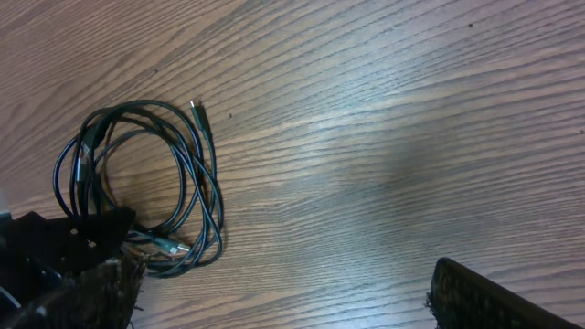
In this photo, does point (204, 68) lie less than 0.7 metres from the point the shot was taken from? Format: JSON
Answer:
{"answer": true}
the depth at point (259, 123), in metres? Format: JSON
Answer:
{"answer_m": 0.285}
